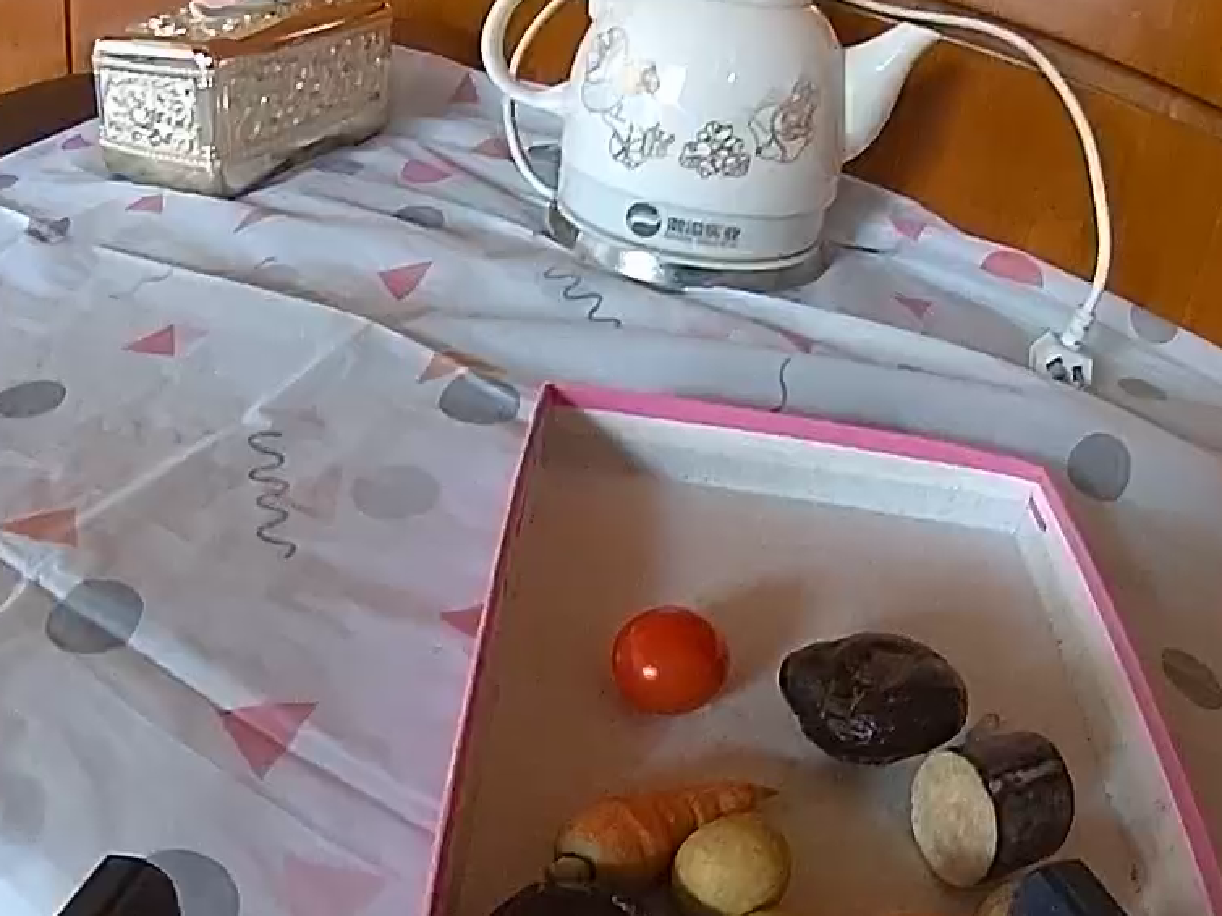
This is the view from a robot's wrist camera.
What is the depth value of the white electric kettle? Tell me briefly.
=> About 16.9 inches.
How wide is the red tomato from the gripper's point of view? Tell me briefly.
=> Probably around 1.2 inches.
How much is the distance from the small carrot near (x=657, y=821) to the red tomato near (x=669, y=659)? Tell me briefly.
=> approx 1.9 inches
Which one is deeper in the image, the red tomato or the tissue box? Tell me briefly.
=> The tissue box is the farther one.
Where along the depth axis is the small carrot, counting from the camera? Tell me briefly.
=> Around 8.5 inches.
